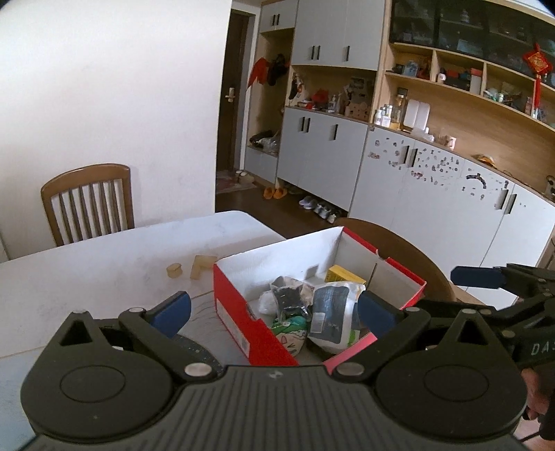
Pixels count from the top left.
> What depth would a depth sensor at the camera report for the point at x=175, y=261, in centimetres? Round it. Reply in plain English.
52 centimeters.
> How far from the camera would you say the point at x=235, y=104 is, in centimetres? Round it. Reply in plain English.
Somewhere near 293 centimeters.
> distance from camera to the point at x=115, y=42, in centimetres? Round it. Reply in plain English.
Maybe 75 centimeters.
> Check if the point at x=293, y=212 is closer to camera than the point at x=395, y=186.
no
